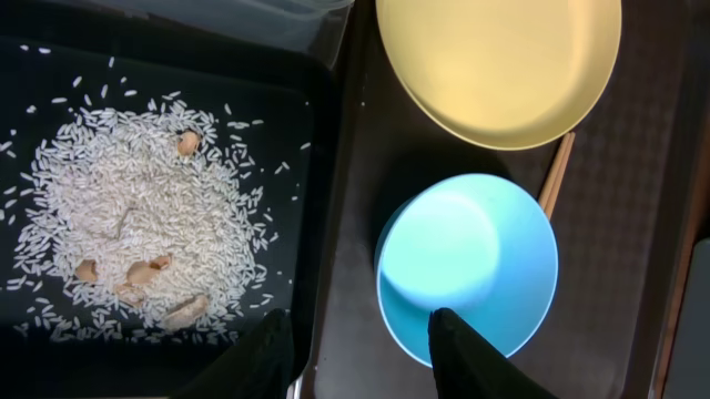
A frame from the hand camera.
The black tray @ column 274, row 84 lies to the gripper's left.
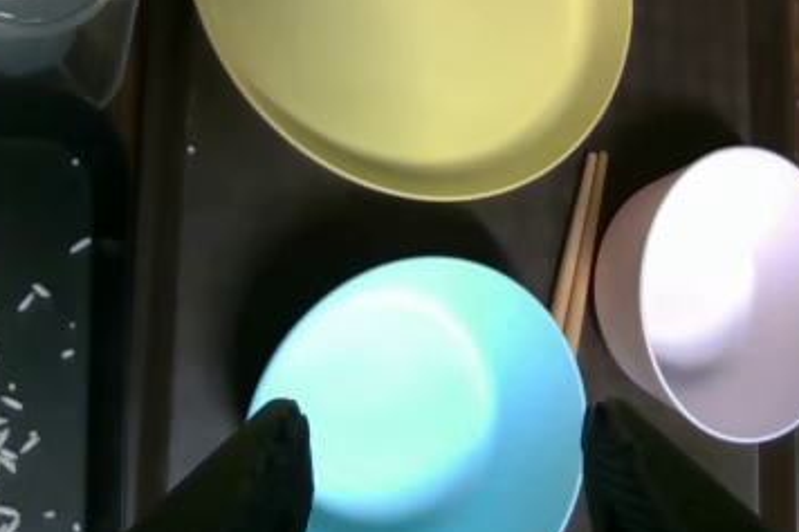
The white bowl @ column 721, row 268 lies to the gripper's right.
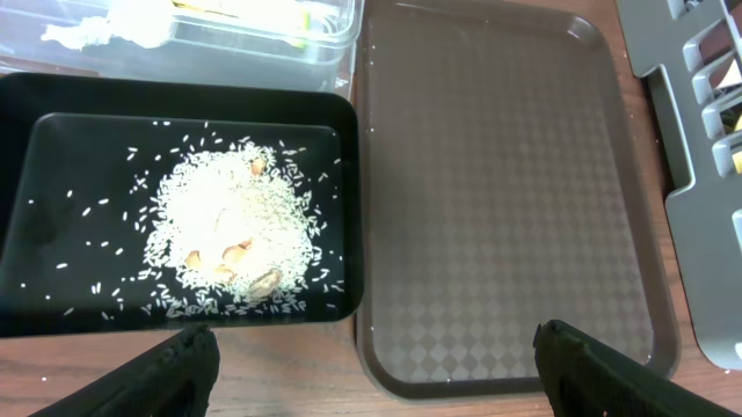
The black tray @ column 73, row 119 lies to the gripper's left.
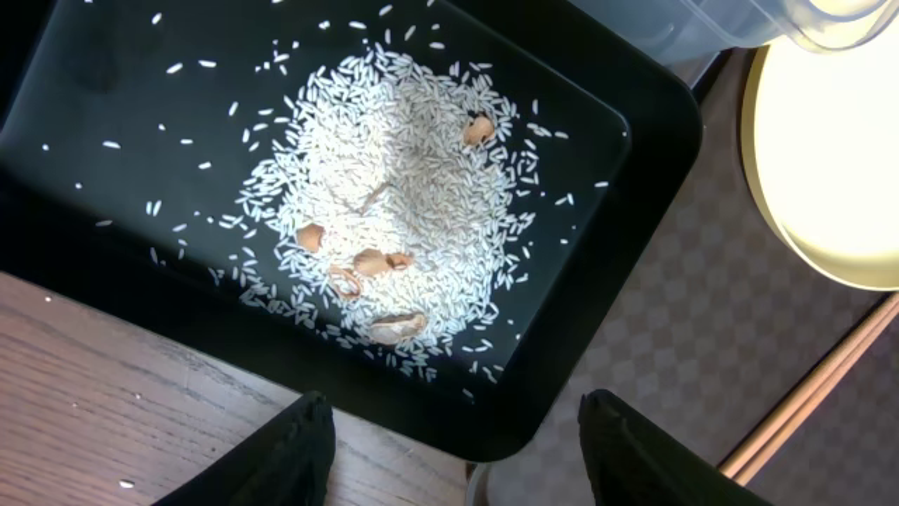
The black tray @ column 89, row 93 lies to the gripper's left.
